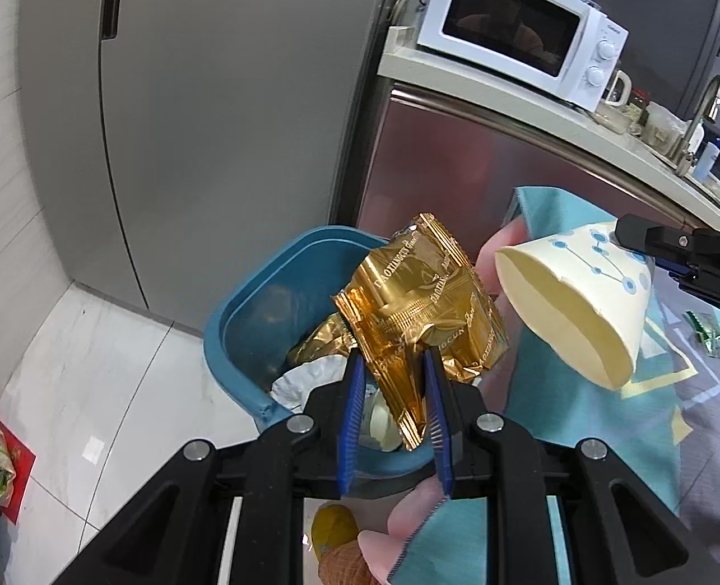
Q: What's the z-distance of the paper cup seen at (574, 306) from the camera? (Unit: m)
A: 0.130
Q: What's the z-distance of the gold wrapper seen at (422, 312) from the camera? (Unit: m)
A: 0.127
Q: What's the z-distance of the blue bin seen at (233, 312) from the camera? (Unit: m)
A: 0.254
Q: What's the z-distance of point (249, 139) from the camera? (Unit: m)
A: 0.495
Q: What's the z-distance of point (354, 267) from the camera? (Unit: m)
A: 0.347
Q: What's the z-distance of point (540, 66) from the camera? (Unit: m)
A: 0.549
